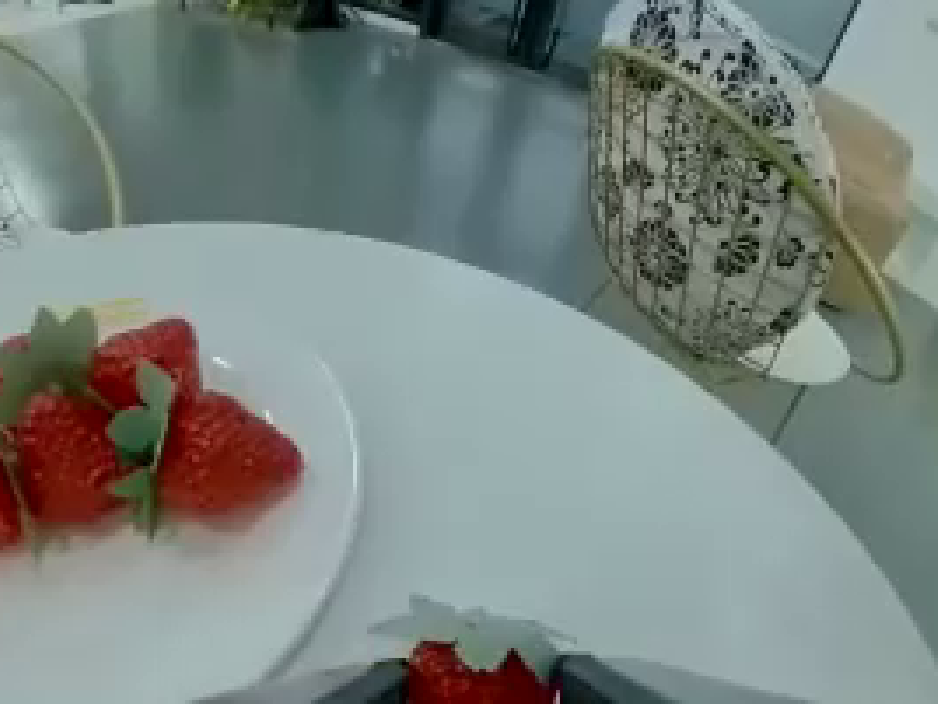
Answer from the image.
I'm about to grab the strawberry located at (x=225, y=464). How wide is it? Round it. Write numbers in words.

three centimetres

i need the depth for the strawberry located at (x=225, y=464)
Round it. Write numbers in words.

twelve centimetres

